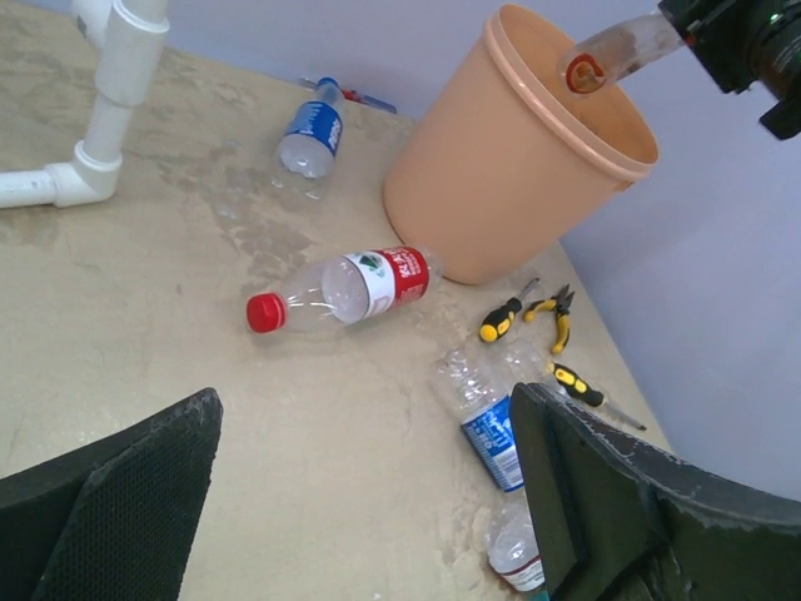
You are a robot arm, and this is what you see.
How far left or right of the fingertips is the red-capped bottle at pixel column 349, row 287? I need it in millimeters. Count left as positive.
=> 41
How far back from the lens is the red-capped bottle at pixel column 349, row 287? I need it in millimeters.
=> 500
